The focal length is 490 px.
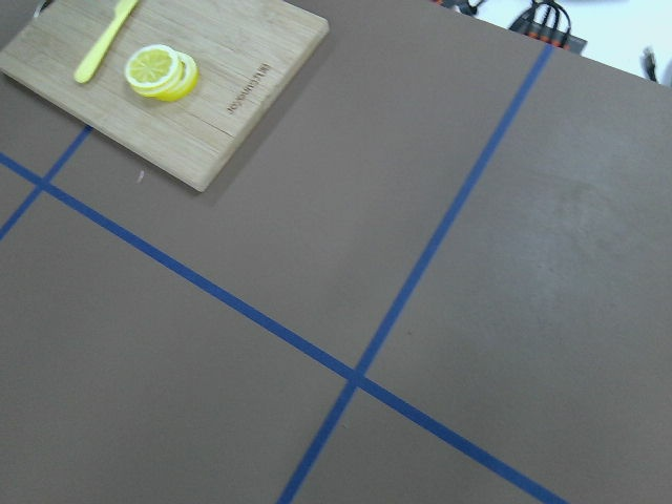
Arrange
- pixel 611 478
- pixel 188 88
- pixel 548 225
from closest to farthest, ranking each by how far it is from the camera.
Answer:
pixel 611 478 → pixel 548 225 → pixel 188 88

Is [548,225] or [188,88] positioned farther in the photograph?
[188,88]

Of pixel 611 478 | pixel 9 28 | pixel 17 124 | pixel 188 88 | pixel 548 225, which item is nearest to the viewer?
pixel 611 478

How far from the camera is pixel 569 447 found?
0.378 m

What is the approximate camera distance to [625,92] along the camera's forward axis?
479 mm

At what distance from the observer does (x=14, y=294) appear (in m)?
0.479

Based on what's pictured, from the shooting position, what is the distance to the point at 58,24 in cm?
58.2

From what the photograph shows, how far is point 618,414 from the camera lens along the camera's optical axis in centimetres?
38.2

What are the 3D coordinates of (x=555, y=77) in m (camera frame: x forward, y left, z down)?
(0.494, -0.223, -0.177)

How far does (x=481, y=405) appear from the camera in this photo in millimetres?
396

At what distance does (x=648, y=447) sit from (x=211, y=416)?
0.350m

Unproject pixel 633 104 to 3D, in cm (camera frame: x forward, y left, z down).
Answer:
(47.4, -29.0, -14.3)

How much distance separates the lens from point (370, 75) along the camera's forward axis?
0.521 meters

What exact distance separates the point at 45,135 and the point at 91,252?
16.6 cm

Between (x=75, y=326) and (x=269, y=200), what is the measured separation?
0.220 metres

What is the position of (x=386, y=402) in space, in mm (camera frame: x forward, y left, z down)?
(405, -41, 127)

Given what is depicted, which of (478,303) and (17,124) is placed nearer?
(478,303)

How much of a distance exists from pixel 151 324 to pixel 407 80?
35.6cm

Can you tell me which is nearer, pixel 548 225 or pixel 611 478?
pixel 611 478

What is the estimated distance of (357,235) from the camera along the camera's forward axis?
460 mm

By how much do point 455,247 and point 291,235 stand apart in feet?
0.506

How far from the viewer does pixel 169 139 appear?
1.654 feet

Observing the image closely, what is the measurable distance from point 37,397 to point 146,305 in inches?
4.92
